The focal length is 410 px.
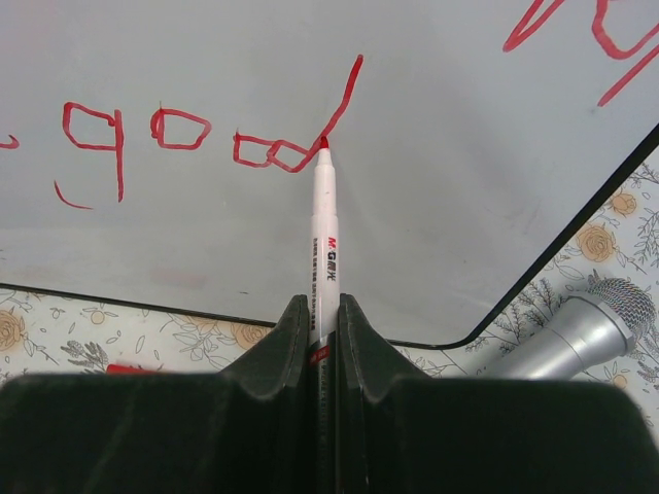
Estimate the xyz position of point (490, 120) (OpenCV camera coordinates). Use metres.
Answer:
(0.059, -0.048, 0.149)

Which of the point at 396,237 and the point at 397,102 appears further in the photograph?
the point at 396,237

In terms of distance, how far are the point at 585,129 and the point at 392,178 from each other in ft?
0.243

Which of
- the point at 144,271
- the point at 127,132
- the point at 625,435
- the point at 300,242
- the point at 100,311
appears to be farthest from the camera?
the point at 100,311

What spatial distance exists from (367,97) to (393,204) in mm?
57

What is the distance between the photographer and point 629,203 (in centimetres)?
31.0

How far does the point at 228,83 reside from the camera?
144 mm

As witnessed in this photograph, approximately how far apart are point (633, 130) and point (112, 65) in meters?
0.191

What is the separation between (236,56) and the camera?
13.6 centimetres

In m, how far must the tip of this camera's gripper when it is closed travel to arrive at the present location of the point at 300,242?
0.070

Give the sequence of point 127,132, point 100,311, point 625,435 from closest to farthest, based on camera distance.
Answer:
point 625,435
point 127,132
point 100,311

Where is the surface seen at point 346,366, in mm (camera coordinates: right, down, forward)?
(3, 23, 79)

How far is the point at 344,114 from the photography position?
0.150 m

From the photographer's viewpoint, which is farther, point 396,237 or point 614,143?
point 396,237

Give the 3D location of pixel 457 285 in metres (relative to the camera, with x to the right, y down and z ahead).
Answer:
(0.075, 0.020, 0.237)

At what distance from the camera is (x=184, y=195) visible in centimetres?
19.2

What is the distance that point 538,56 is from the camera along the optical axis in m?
0.129

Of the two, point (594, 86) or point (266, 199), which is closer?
point (594, 86)

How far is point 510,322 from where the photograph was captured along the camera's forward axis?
29.7 centimetres

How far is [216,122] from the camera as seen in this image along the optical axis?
0.518ft

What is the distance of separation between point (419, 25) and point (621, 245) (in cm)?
27.6

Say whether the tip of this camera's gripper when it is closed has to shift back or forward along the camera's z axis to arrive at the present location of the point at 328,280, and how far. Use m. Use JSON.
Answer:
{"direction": "back", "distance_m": 0.024}

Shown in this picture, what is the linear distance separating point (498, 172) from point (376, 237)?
0.066 m

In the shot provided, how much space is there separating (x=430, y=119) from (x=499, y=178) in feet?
0.144

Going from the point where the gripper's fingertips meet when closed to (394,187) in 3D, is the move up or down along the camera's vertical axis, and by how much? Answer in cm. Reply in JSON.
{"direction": "up", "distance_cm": 4.7}

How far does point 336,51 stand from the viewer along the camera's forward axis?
132 millimetres

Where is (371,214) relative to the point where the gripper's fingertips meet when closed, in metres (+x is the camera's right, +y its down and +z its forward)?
(0.021, -0.037, 0.045)
